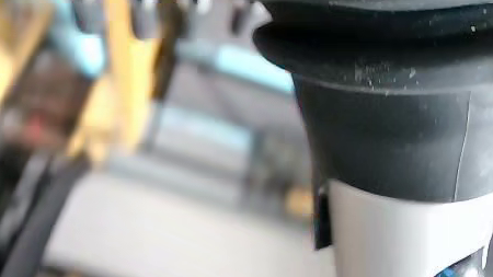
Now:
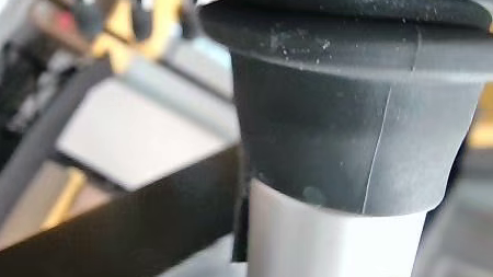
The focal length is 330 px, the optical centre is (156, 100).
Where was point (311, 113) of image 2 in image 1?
on the gripper
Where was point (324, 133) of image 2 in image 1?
on the gripper
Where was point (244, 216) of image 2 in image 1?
on the gripper
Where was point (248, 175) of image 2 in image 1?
on the gripper
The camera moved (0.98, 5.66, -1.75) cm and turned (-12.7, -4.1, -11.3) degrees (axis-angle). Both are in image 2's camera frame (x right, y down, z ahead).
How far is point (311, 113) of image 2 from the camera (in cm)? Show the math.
Match in image 1: it moves with the camera, so can't triangulate
Depth by eye ≈ 7.2 cm
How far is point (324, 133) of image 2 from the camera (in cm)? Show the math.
Match in image 1: it moves with the camera, so can't triangulate
Depth by eye ≈ 7.3 cm
